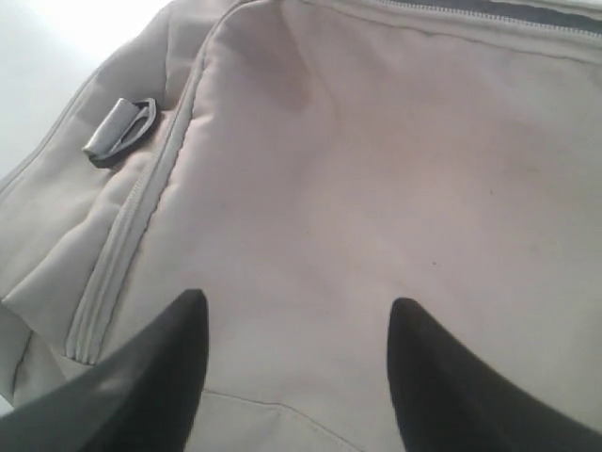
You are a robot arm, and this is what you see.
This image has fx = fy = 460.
Question: How far away does the point at (541, 331) sit from the point where this was shot (millimeters)?
Answer: 237 millimeters

Question: Calculate the distance from the point at (171, 377) to the point at (538, 363). I need it in millimeters.
Answer: 208 millimeters

Question: Estimate depth: the point at (538, 363). I need it in millimeters.
Answer: 233 millimeters

Question: Tell me the distance between the camera and the point at (171, 377). I need it in millimeters.
Answer: 89 millimeters

Question: Does the point at (559, 386) appear closer to the camera than the point at (521, 416) in this picture? (yes/no)
Answer: no

Question: 50 millimeters — is the point at (419, 363) closer than that to the camera? (yes/no)
Answer: no

Question: I want to know how far the point at (569, 358) is from the camera. I need it in millimeters.
Answer: 232 millimeters

